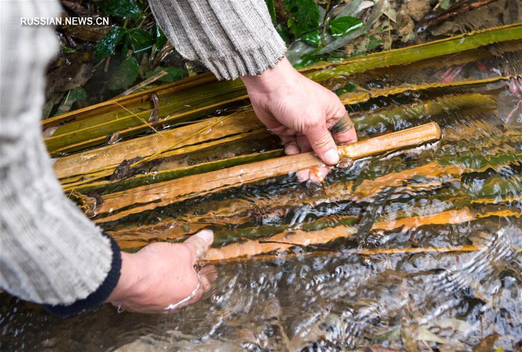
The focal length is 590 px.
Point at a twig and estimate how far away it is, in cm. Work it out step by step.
Pixel: (142, 84)
Edge pixels: (114, 97), (166, 72)
Apparent size = √((166 − 114)² + (97 − 72)²) = 58 px
Actual size ≈ 10.2 cm
Distance from the camera = focal length × actual size ÷ apparent size = 590 × 10.2 ÷ 58 = 103.8 cm
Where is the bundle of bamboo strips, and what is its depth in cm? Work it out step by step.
Pixel: (252, 173)
Edge pixels: (94, 211), (438, 129)
Apparent size = √((438 − 94)² + (211 − 129)²) = 354 px
Actual size ≈ 53.3 cm
Distance from the camera = focal length × actual size ÷ apparent size = 590 × 53.3 ÷ 354 = 88.8 cm
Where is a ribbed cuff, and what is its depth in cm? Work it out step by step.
Pixel: (97, 293)
Edge pixels: (65, 317), (120, 250)
Apparent size = √((120 − 65)² + (317 − 250)²) = 87 px
Actual size ≈ 9.1 cm
Distance from the camera = focal length × actual size ÷ apparent size = 590 × 9.1 ÷ 87 = 61.7 cm
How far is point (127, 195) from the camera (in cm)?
90.6
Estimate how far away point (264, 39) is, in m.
0.761
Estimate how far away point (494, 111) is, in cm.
93.1
